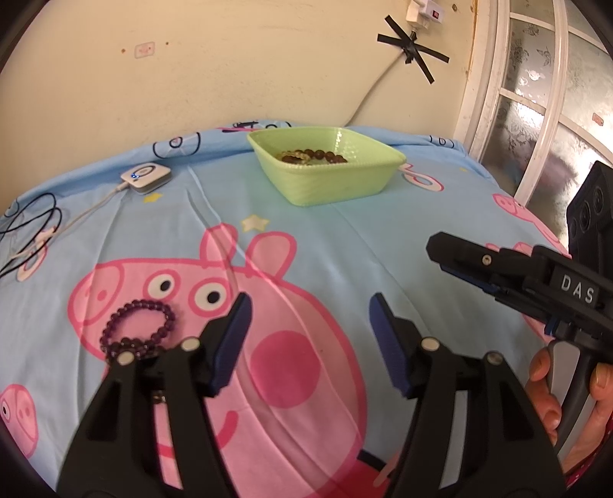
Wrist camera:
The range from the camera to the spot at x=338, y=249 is 20.7 cm.
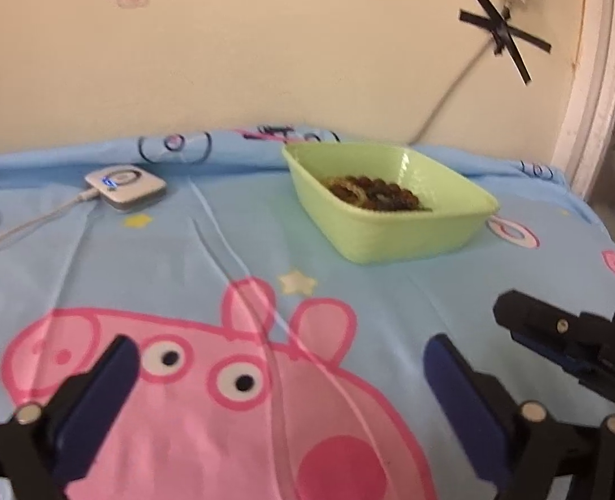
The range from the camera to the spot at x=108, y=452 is 12.2 cm.
